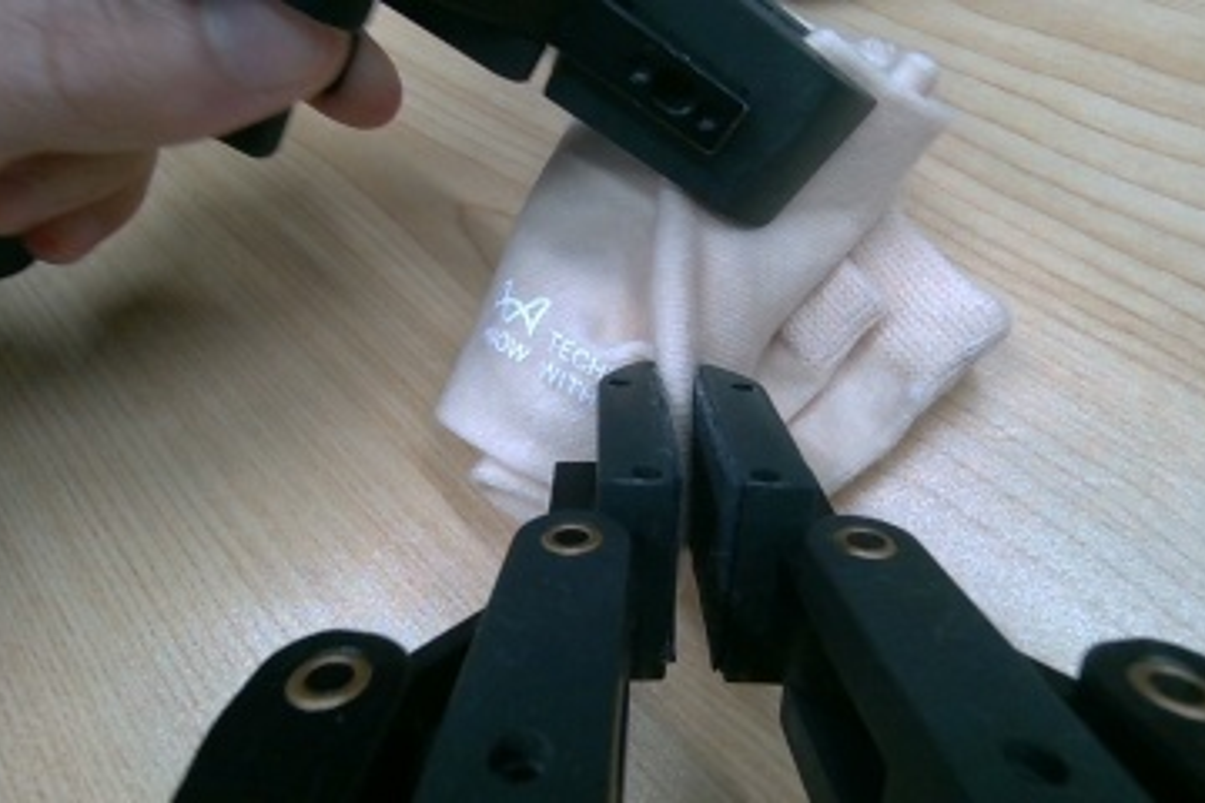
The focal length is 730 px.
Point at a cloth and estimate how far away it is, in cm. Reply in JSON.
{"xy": [634, 279], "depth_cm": 9.9}
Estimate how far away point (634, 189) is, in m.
0.100
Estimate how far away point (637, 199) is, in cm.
9.9
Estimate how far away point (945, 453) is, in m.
0.113
